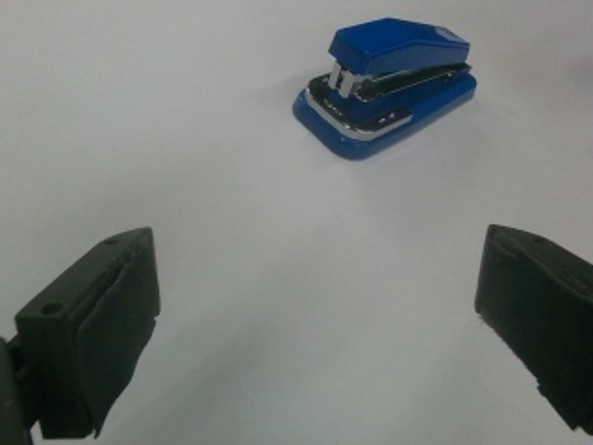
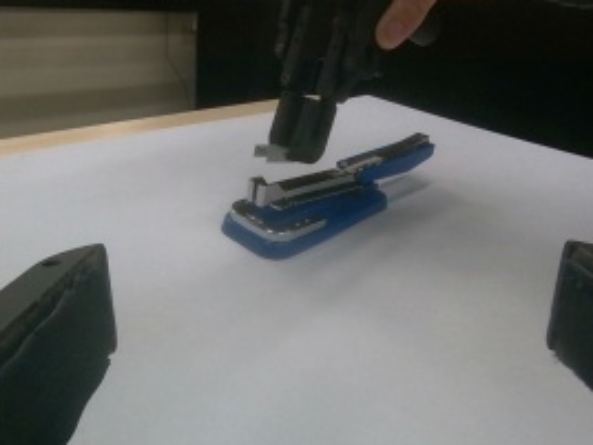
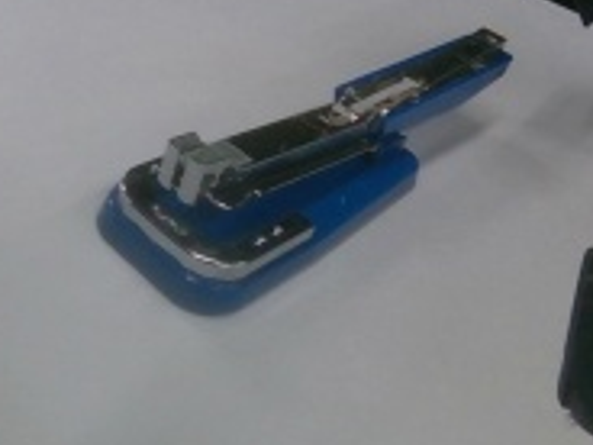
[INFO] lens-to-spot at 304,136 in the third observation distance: 10 inches
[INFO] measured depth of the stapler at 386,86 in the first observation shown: 9 inches
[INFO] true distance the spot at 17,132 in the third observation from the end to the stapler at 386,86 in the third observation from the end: 8 inches
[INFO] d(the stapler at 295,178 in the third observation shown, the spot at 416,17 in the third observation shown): 10 inches
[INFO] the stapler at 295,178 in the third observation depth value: 9 inches
